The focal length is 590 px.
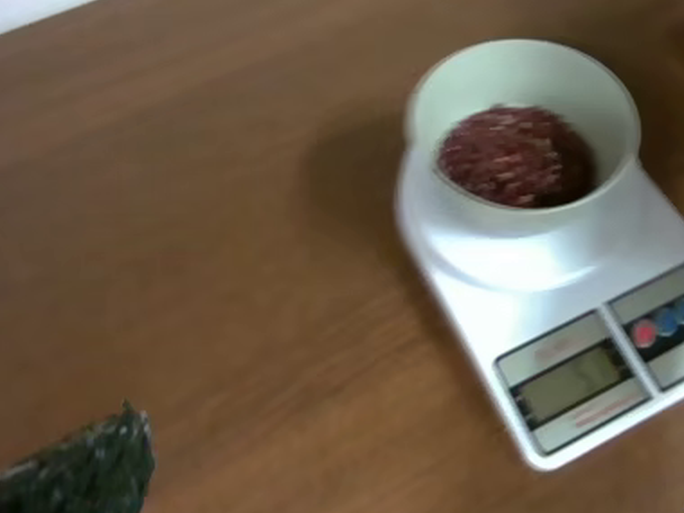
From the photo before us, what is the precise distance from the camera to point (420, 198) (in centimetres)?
34.1

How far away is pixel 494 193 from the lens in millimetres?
318

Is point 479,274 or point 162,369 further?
point 162,369

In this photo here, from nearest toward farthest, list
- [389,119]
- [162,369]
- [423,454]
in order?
[423,454], [162,369], [389,119]

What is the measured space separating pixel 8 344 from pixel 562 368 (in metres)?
0.329

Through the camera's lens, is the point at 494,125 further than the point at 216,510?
Yes

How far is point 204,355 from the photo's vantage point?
36.2 cm

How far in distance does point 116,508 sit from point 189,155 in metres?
0.372

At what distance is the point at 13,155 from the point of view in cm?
46.5

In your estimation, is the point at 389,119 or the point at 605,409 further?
the point at 389,119

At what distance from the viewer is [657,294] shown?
1.007 ft

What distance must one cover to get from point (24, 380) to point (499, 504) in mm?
282

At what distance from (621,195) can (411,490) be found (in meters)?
0.203

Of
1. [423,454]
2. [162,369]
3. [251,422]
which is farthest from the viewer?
[162,369]

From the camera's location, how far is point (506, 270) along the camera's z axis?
0.311 metres

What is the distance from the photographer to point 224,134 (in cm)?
44.4

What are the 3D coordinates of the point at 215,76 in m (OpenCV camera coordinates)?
(-0.098, -0.141, 0.475)

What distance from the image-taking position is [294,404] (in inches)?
13.30

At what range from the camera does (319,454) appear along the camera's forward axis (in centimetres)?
32.1

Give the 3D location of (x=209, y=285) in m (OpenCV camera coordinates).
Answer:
(-0.081, 0.018, 0.385)

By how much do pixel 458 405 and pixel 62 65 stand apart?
418 mm

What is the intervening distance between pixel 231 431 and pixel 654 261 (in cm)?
25.8

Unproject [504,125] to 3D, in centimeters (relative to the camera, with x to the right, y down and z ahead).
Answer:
(9.8, -7.9, 34.1)
